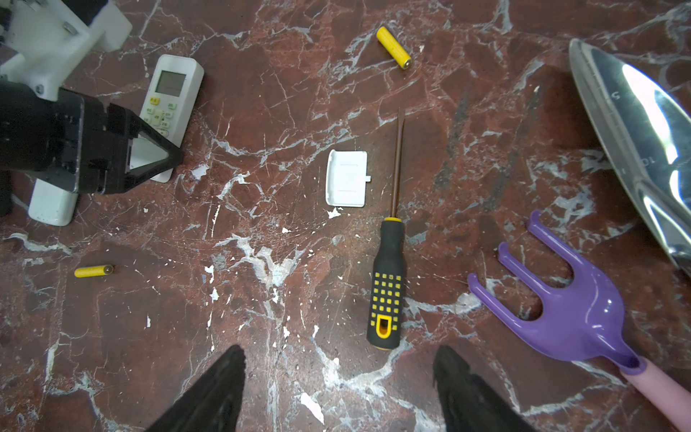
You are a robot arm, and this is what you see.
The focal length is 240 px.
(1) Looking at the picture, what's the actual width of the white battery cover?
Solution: 1.6 inches
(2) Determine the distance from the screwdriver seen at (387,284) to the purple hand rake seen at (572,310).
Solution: 5.1 inches
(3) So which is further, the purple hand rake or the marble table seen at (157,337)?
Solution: the marble table
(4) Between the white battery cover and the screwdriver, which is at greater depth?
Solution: the white battery cover
